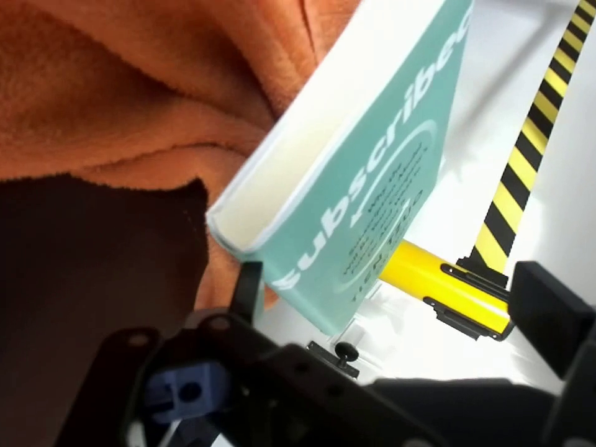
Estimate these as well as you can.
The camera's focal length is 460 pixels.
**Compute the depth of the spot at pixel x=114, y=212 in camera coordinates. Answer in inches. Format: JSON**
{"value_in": 6.8}

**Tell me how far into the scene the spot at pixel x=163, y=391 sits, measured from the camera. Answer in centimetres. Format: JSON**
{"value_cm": 10.8}

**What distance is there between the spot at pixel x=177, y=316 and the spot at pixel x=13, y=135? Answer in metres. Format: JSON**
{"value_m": 0.119}

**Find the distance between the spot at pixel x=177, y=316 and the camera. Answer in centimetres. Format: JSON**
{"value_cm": 21.7}

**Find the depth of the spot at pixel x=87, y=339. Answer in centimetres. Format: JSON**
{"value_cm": 17.9}

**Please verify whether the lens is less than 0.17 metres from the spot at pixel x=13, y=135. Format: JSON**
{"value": true}

